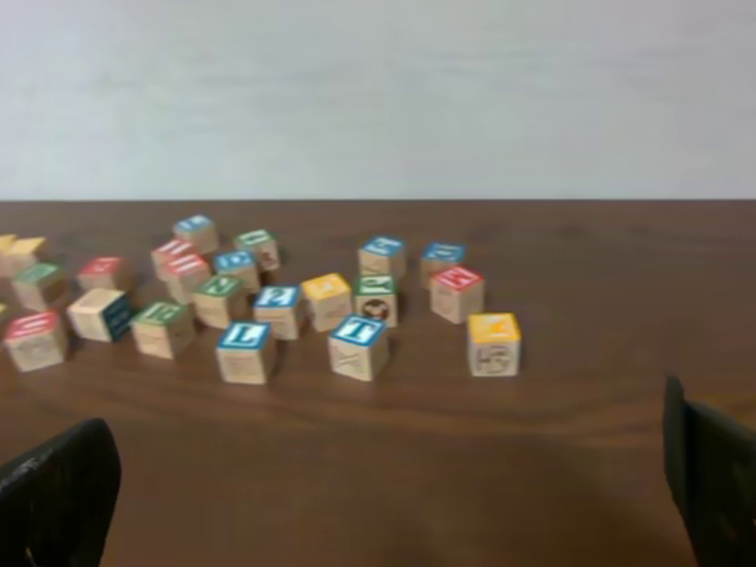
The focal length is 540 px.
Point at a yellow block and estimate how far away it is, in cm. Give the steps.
Location: (494, 333)
Opposite edges: (494, 313), (494, 377)
Apparent size = 377 - 313 = 64 px
Actual size ~ 4.2 cm
Distance from the camera = focal length * actual size / apparent size = 540 * 4.2 / 64 = 35.4 cm
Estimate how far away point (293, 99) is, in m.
0.595
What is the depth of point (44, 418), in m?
0.355
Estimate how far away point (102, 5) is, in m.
0.575
